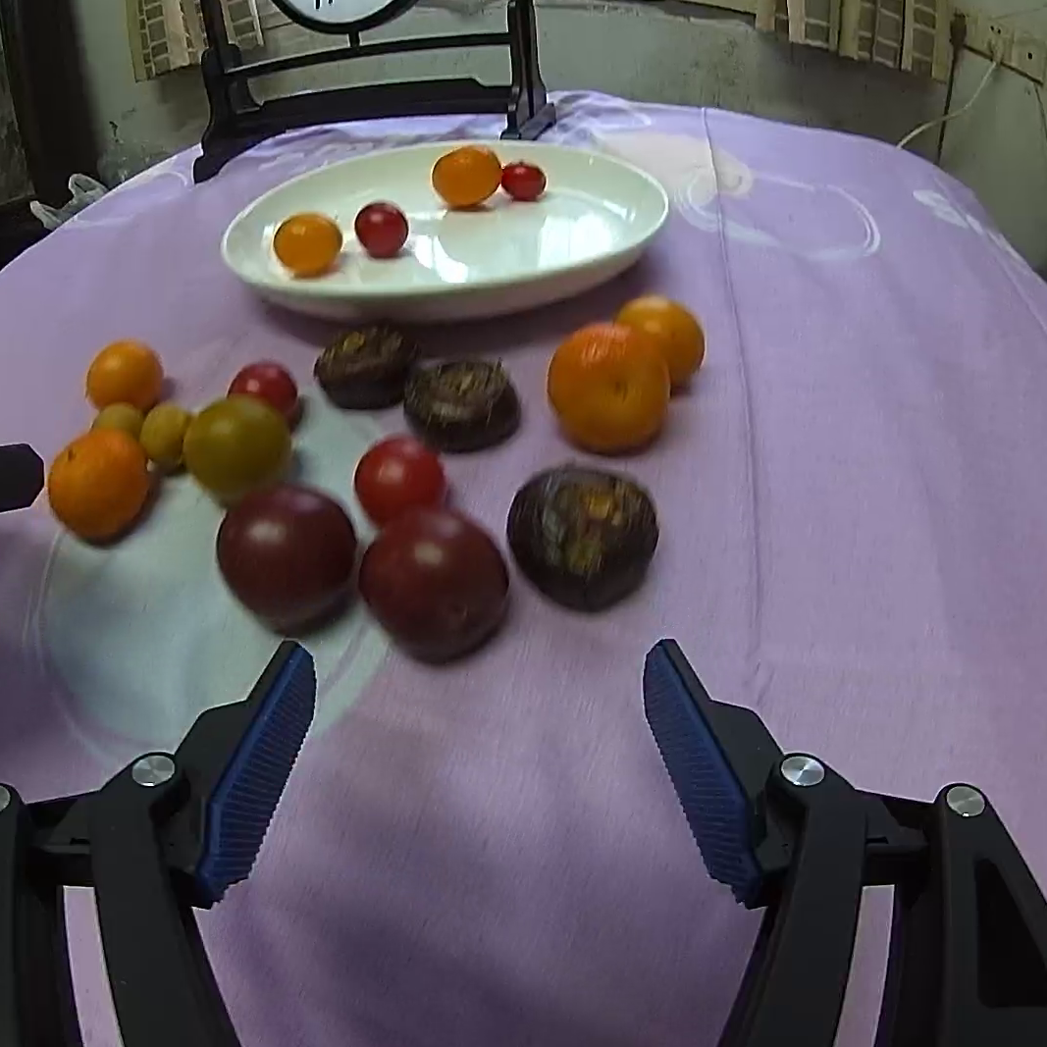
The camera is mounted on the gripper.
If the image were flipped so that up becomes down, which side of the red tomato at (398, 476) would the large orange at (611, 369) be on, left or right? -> Right.
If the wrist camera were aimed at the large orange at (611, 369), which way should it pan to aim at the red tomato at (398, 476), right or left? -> Left.
